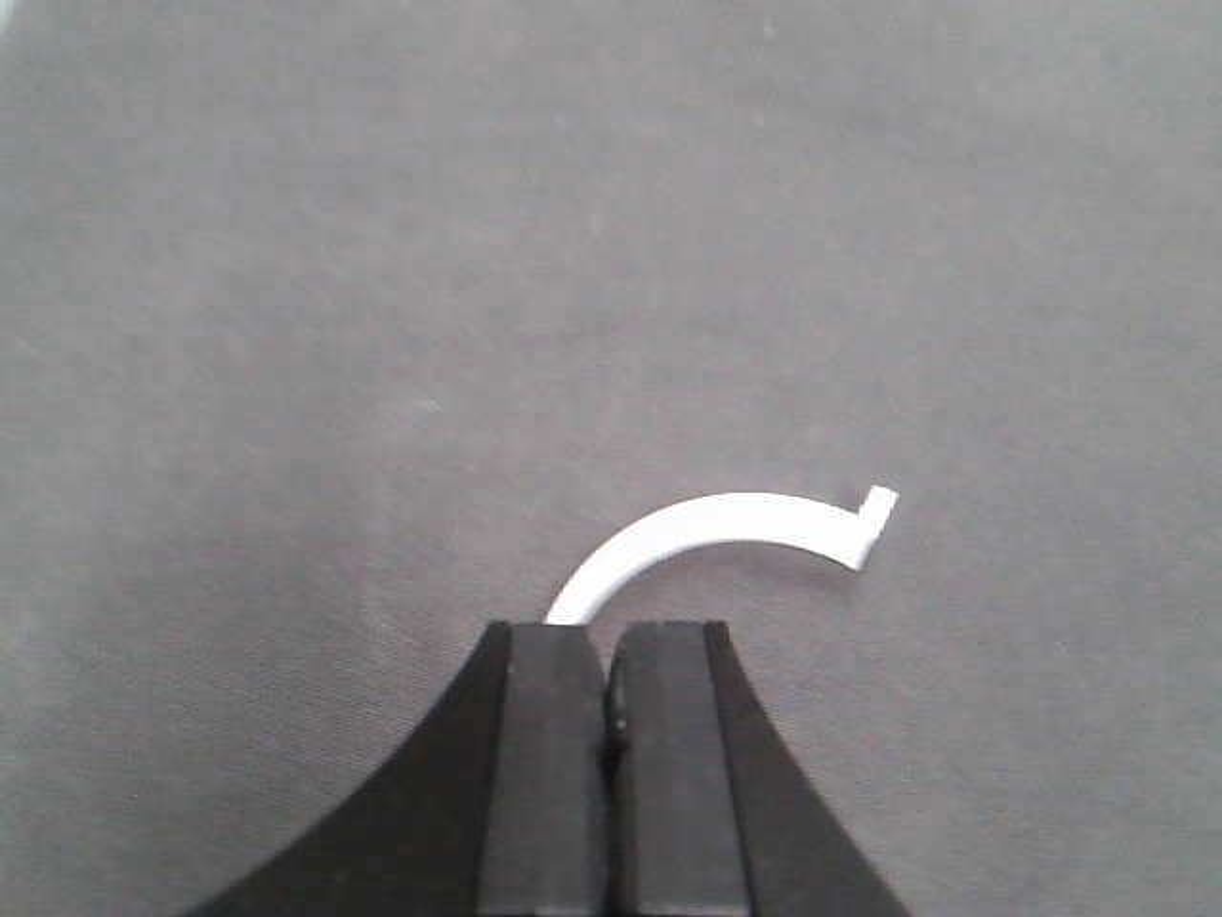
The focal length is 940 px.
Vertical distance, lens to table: 13.3 in
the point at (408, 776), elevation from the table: 10.1 in
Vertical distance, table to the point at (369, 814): 10.2 in
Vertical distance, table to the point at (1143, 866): 0.0 in
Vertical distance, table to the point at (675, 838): 10.2 in
